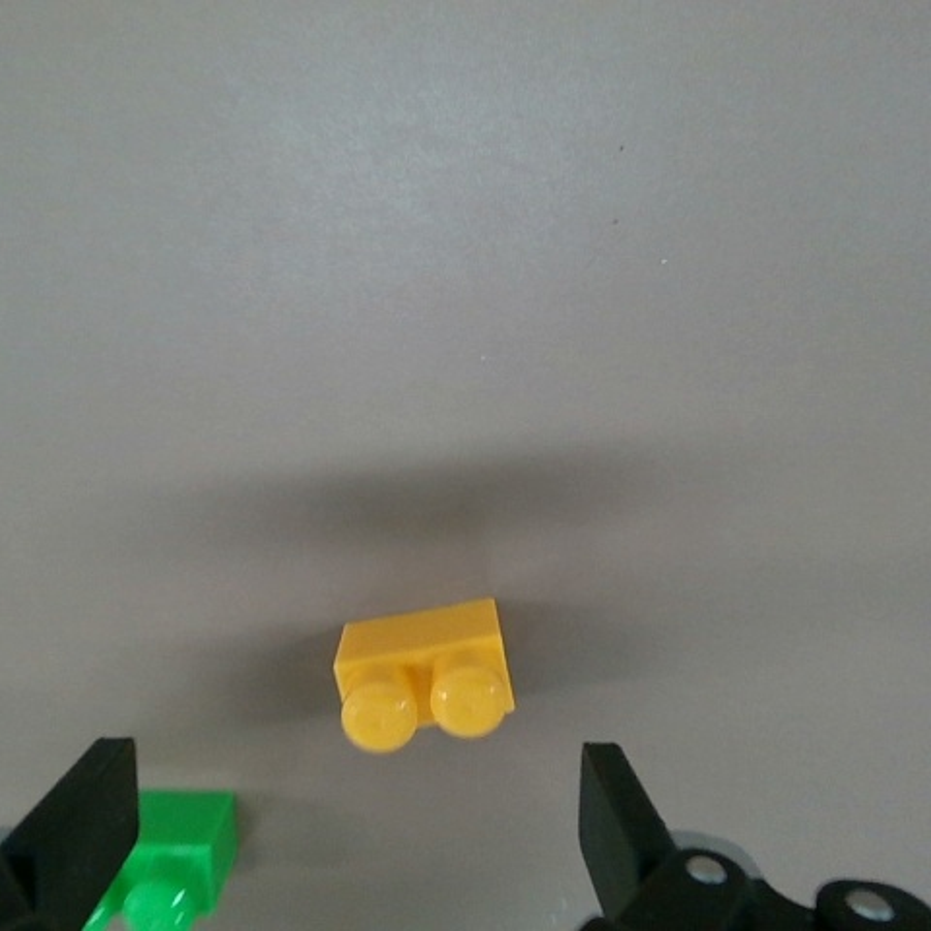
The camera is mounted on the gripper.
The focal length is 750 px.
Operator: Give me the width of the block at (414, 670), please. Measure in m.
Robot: My estimate is 0.041 meters.
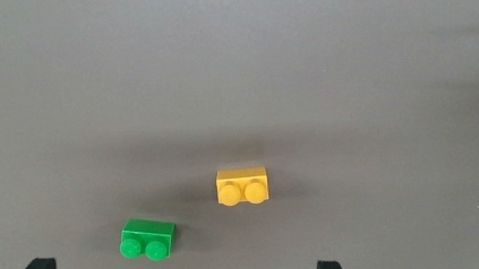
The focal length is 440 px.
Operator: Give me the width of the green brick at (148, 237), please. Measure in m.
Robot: My estimate is 0.063 meters.
